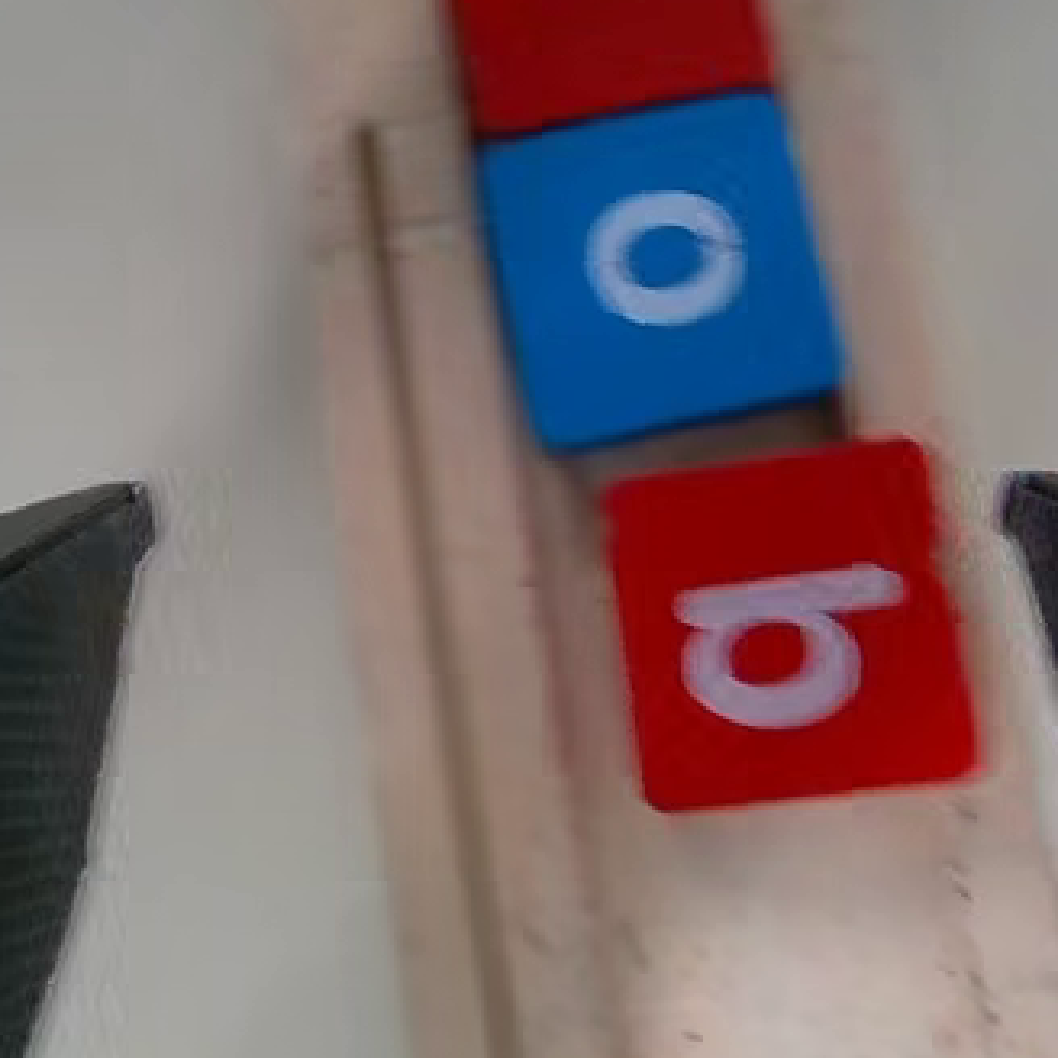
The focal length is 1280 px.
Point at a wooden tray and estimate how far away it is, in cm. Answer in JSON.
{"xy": [795, 995], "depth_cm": 12.6}
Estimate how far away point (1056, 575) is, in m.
0.104
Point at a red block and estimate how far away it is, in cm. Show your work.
Position in the image: (788, 624)
Edge pixels: (765, 461), (814, 793)
Size in the image = sqrt((814 - 765)^2 + (793 - 461)^2) = 336 px
True size ≈ 2.9 cm
Distance = focal length * true size / size in the image = 1280 * 2.9 / 336 = 11.0 cm
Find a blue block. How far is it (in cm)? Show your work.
Position in the image: (653, 240)
Edge pixels: (501, 303), (809, 235)
Size in the image = sqrt((809 - 501)^2 + (303 - 235)^2) = 315 px
True size ≈ 3.3 cm
Distance = focal length * true size / size in the image = 1280 * 3.3 / 315 = 13.4 cm
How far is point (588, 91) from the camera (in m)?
0.139
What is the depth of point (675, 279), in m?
0.134
